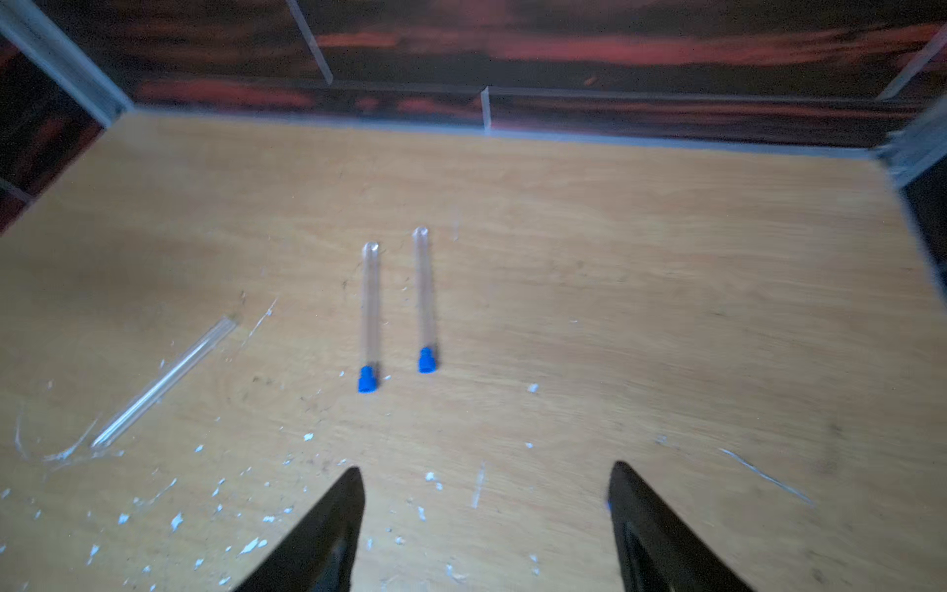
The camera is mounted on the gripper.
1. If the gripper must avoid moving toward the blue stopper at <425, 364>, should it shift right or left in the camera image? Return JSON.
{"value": "right"}
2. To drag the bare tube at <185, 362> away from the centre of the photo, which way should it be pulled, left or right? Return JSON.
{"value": "left"}
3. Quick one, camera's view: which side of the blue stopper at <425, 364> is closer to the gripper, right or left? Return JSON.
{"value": "right"}
